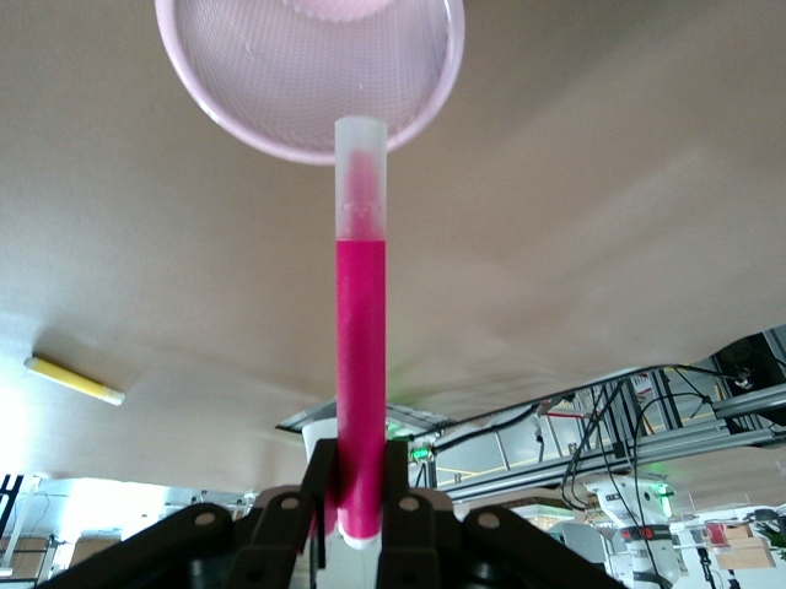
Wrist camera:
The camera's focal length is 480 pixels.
What does the magenta pen near [361, 368] measure across?
1: 2.9 centimeters
2: 1.5 centimeters
3: 5.7 centimeters
2
Let me know the length of the magenta pen near [361, 368].
1: 6.1 centimeters
2: 12.5 centimeters
2
How far from the camera would you say the pink holder near [307, 74] is?
1: 18.9 centimeters
2: 39.6 centimeters
1
Give me the depth of the yellow pen near [74, 381].
1: 55.6 centimeters
2: 25.8 centimeters
3: 12.0 centimeters
4: 119.6 centimeters
1
What distance separates the magenta pen near [361, 368] from the camera?
1: 4.6 centimeters
2: 2.7 centimeters
3: 8.0 centimeters
4: 13.9 centimeters
4
